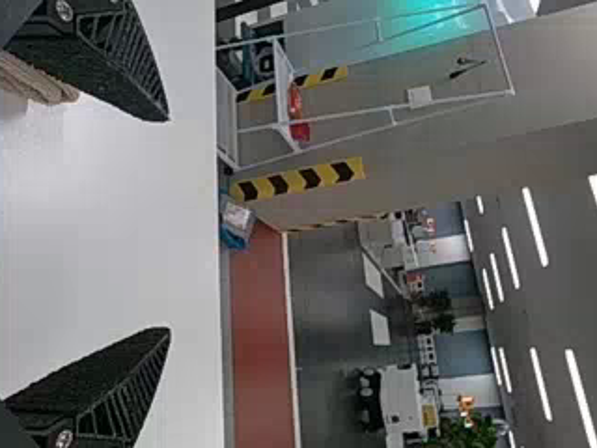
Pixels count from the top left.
[request] Which one is deeper in the image, the surface at (27, 264) or the surface at (560, 107)?
[reply] The more distant is the surface at (560, 107).
[request] Tell me how far it is between the surface at (543, 322) and the surface at (239, 336).
[reply] It comes to 6.23 m.
[request] What's the z-distance of the surface at (247, 226) from the camera?
[reply] It's about 2.27 m away.
